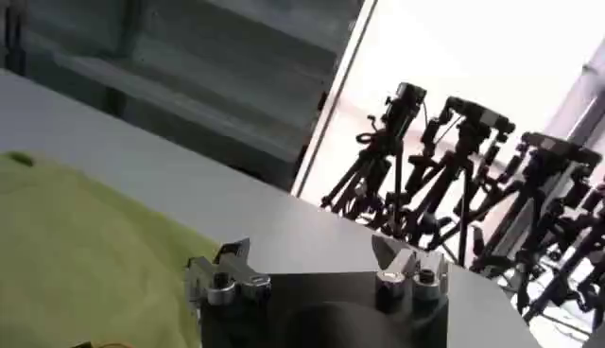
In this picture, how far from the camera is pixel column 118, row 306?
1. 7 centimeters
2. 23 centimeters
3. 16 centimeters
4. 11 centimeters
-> 2.
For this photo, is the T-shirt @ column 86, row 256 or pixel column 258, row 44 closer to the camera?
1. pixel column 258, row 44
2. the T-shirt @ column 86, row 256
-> 2.
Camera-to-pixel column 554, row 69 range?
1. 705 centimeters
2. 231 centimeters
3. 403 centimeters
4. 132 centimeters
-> 4.
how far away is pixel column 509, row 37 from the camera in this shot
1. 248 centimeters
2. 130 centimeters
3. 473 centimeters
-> 2.
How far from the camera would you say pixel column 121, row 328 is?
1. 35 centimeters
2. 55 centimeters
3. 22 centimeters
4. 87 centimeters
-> 3.
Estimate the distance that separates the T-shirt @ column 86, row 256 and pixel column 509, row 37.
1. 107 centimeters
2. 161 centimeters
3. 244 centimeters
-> 2.
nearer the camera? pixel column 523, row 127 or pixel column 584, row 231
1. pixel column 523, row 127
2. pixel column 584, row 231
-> 2.
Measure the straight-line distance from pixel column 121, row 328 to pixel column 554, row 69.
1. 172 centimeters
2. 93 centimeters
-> 1.
